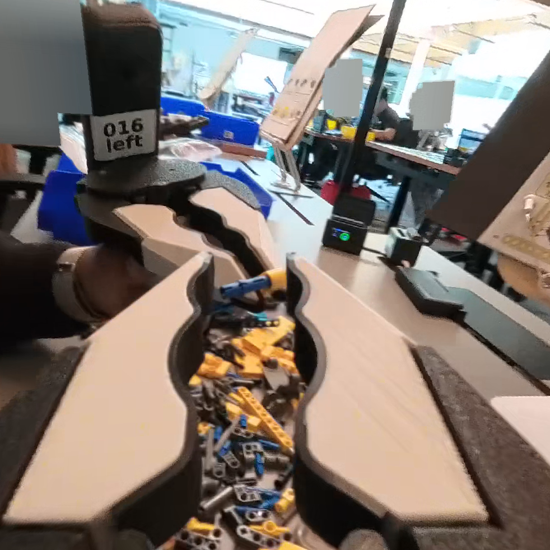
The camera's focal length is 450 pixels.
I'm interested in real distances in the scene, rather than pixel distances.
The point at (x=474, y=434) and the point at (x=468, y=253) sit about 325.7 centimetres from each other.
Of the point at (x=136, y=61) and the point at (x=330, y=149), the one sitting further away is the point at (x=330, y=149).
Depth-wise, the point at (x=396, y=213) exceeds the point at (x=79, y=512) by 350.2 centimetres.
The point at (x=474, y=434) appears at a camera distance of 7.6 centimetres.
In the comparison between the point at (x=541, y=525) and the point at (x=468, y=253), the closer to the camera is the point at (x=541, y=525).
